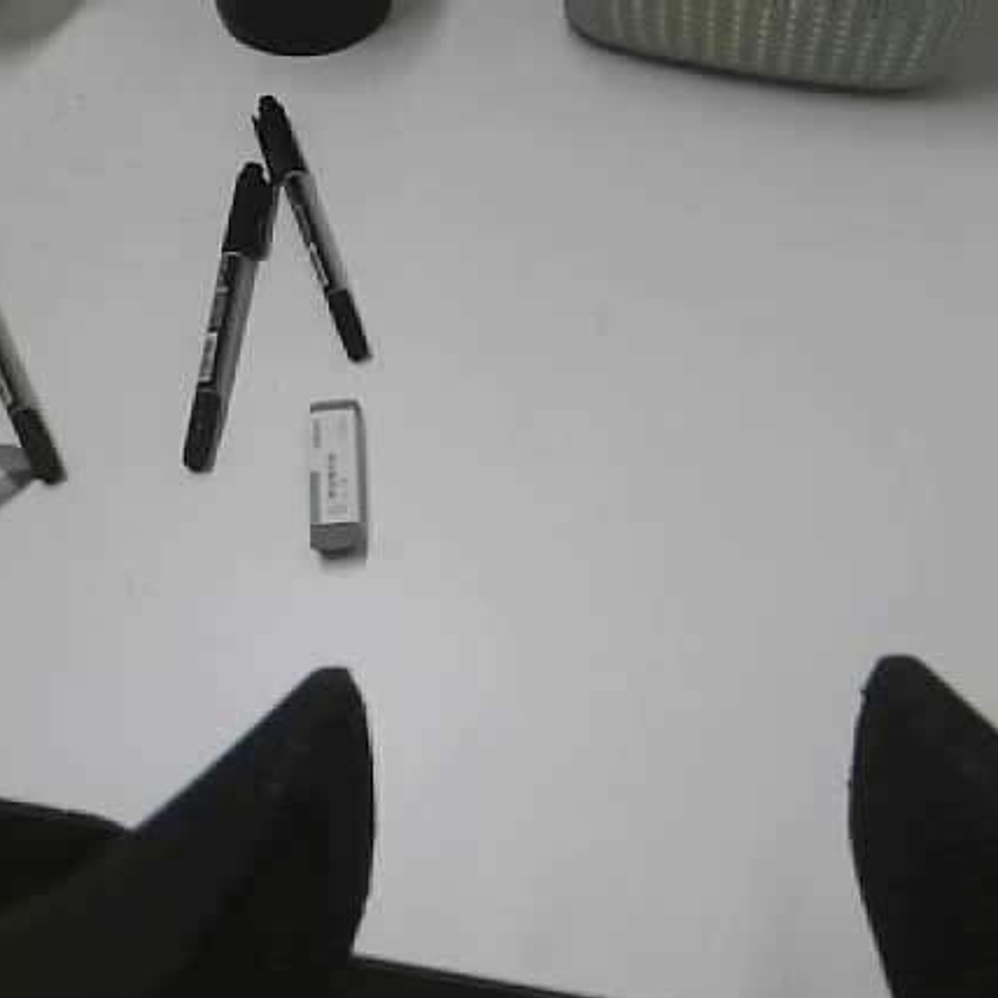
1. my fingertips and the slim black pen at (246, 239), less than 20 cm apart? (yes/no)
No.
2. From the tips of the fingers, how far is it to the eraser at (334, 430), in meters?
Around 0.273 m, I'd say.
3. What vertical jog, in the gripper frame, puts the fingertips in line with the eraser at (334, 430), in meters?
Go 0.055 m down.
